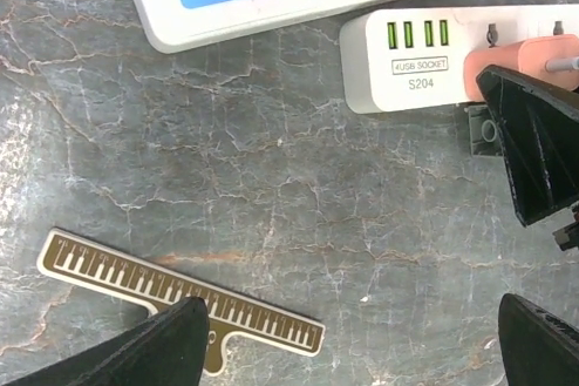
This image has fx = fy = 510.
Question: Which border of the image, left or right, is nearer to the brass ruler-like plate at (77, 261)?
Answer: left

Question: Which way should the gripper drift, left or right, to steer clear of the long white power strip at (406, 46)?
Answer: left

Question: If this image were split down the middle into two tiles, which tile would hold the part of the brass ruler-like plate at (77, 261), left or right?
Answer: left

